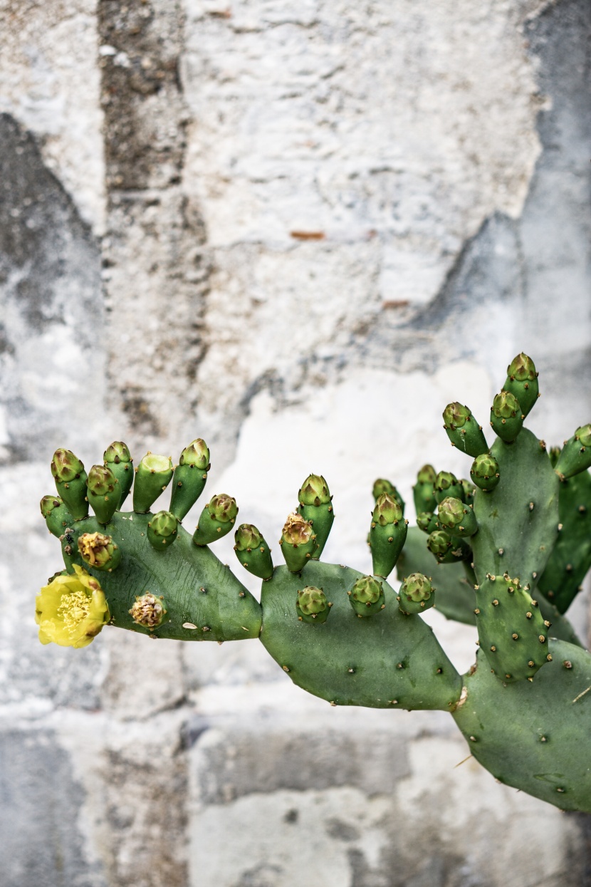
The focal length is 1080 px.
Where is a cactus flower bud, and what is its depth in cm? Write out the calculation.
Position in the image: (386, 535)
Endpoints: (384, 578), (389, 495)
Apparent size = √((389 − 384)² + (578 − 495)²) = 83 px
True size ≈ 6.5 cm
Depth = focal length × true size ÷ apparent size = 1080 × 6.5 ÷ 83 = 84.6 cm
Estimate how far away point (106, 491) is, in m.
0.781
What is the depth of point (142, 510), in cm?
82.5
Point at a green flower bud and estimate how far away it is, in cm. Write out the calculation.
Position in the image: (189, 477)
Endpoints: (179, 520), (201, 439)
Apparent size = √((201 − 179)² + (520 − 439)²) = 84 px
True size ≈ 6.4 cm
Depth = focal length × true size ÷ apparent size = 1080 × 6.4 ÷ 84 = 82.3 cm
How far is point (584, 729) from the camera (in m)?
0.858
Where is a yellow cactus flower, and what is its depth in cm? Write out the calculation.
Position in the image: (71, 609)
Endpoints: (49, 643), (93, 576)
Apparent size = √((93 − 49)² + (643 − 576)²) = 80 px
True size ≈ 5.8 cm
Depth = focal length × true size ÷ apparent size = 1080 × 5.8 ÷ 80 = 78.3 cm
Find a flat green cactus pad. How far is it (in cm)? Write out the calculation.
Position in the image: (354, 645)
Endpoints: (262, 600), (457, 697)
Apparent size = √((457 − 262)² + (697 − 600)²) = 218 px
True size ≈ 17.0 cm
Depth = focal length × true size ÷ apparent size = 1080 × 17.0 ÷ 218 = 84.2 cm
